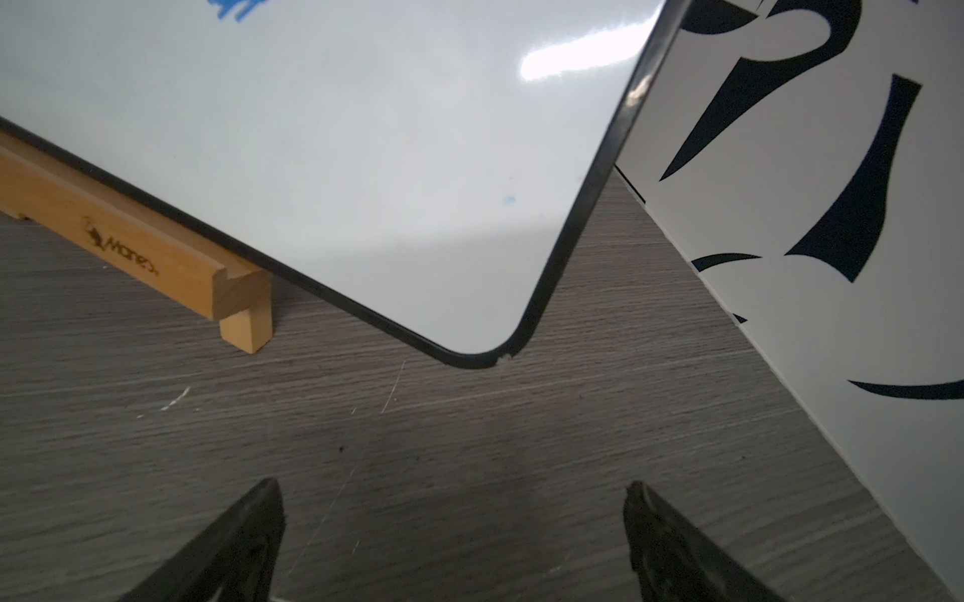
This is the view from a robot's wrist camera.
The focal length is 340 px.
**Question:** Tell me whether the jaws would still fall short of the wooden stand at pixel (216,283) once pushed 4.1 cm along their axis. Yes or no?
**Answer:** Yes

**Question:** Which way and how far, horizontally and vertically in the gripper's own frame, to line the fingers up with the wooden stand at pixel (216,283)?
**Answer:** 9.6 cm left / 3.8 cm up

